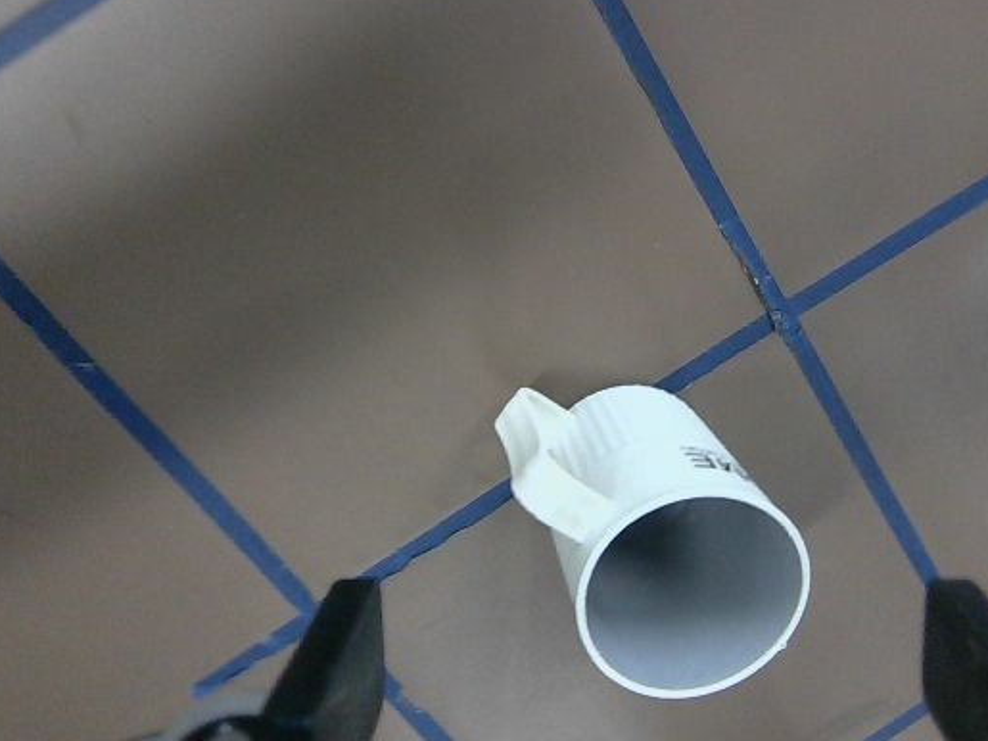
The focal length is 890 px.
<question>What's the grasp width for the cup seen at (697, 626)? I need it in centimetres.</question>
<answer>7.5 centimetres</answer>
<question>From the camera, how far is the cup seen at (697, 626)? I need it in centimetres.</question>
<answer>35.3 centimetres</answer>
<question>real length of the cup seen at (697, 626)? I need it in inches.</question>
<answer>5.0 inches</answer>
